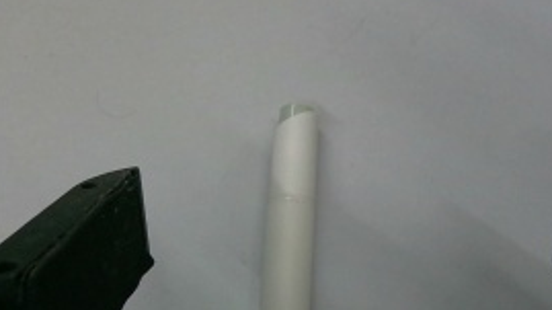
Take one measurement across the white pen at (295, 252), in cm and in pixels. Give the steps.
Actual span ≈ 1.3 cm
Opposite edges: (264, 251), (313, 254)
Span in the image = √((313 - 264)² + (254 - 251)²) = 49 px
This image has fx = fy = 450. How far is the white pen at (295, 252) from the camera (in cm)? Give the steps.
Depth = focal length × actual span / span in the image = 450 × 1.3 / 49 = 11.9 cm
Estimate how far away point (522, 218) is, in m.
0.122
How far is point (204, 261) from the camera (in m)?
0.123
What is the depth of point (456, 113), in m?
0.135
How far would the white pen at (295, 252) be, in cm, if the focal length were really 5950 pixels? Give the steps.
Depth = focal length × actual span / span in the image = 5950 × 1.3 / 49 = 157.9 cm
